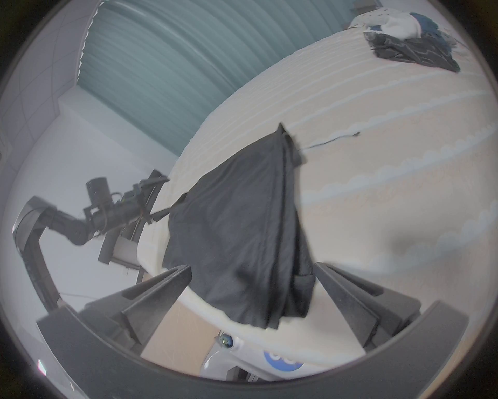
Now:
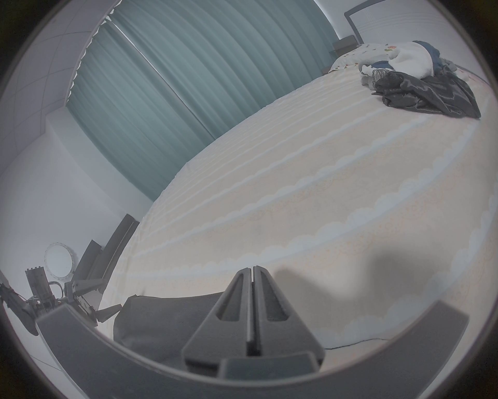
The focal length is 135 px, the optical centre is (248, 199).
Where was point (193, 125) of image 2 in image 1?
[213, 78]
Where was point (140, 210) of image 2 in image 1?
[166, 165]
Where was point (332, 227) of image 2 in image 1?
[322, 108]
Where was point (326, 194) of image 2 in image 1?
[321, 98]
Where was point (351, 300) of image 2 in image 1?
[330, 126]
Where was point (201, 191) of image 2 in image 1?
[237, 120]
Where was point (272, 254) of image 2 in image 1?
[292, 124]
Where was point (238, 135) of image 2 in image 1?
[262, 82]
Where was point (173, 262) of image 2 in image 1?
[223, 157]
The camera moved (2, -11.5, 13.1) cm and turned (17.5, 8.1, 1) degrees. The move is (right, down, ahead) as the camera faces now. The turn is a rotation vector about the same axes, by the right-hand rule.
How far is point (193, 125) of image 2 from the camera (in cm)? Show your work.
Same point in image 1: (213, 78)
Lens distortion: too large to triangulate
Depth by eye ~ 129.4 cm
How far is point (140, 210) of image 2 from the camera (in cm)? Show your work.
Same point in image 1: (166, 165)
Lens distortion: too large to triangulate
Depth by eye ~ 182.3 cm
